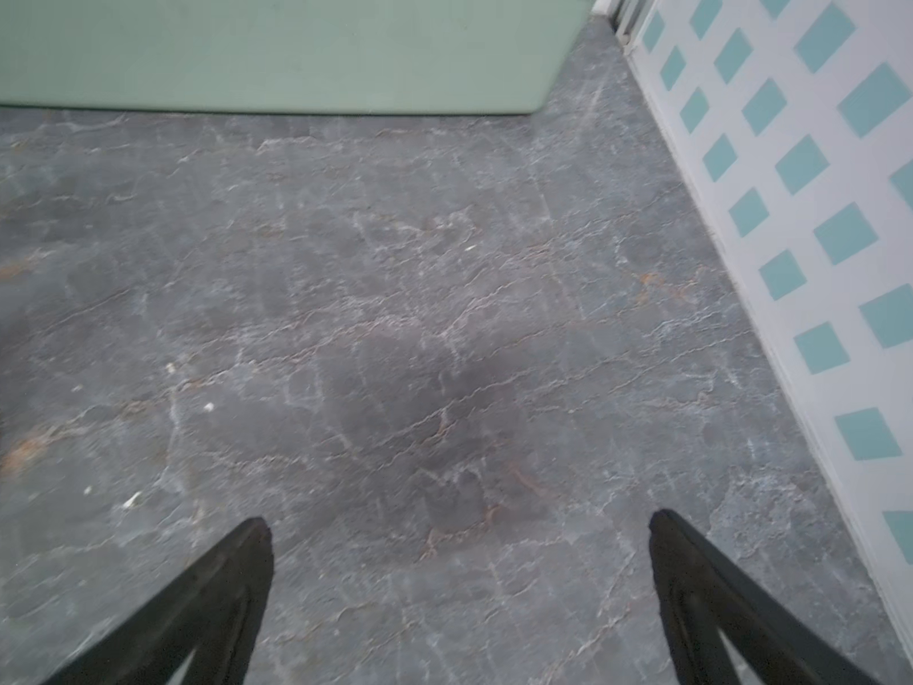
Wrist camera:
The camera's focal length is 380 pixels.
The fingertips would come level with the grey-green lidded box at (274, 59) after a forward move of 22.0 cm.
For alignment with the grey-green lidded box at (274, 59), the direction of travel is left.
